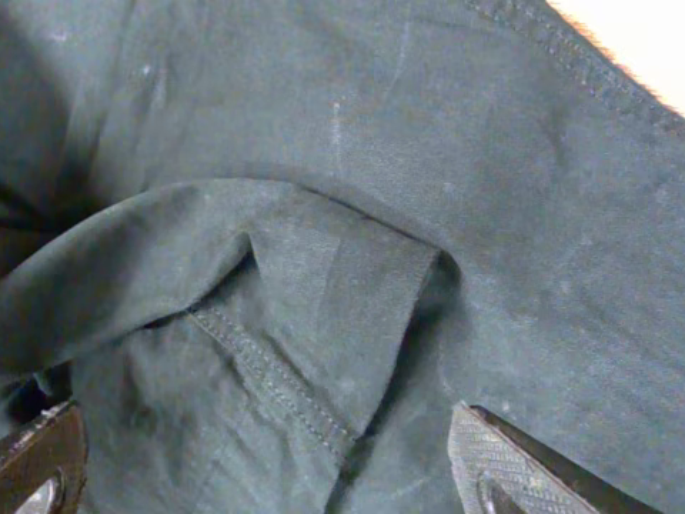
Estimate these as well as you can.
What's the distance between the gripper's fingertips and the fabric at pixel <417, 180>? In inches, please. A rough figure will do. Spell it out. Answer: Four inches
